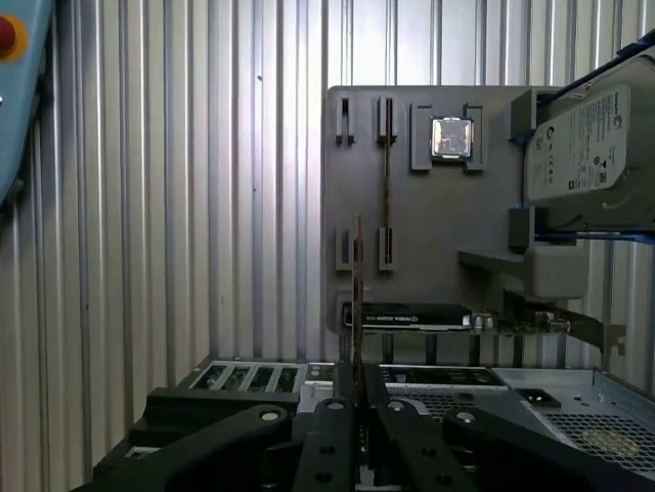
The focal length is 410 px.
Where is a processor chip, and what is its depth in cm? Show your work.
Position in the image: (451, 140)
Edge pixels: (451, 117), (451, 160)
Apparent size = 160 - 117 = 43 px
Real size ≈ 3.5 cm
Distance from the camera = focal length * real size / apparent size = 410 * 3.5 / 43 = 33.4 cm
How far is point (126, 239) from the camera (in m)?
0.36
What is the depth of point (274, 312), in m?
0.36
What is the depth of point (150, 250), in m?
0.36
